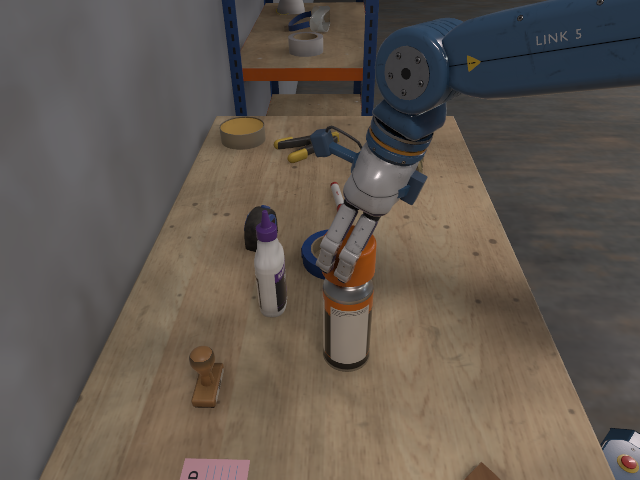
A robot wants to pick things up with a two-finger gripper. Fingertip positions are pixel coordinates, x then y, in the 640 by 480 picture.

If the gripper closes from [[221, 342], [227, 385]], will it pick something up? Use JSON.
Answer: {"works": false, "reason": "slips"}

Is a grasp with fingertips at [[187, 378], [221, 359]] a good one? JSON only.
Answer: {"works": true}

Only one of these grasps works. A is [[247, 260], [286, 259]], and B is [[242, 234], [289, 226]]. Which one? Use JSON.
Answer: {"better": "B", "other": "misses"}

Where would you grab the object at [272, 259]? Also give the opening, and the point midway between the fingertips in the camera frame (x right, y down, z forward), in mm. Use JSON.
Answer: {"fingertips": [[247, 231], [284, 232]], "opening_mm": 52, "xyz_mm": [-75, -12, 688]}

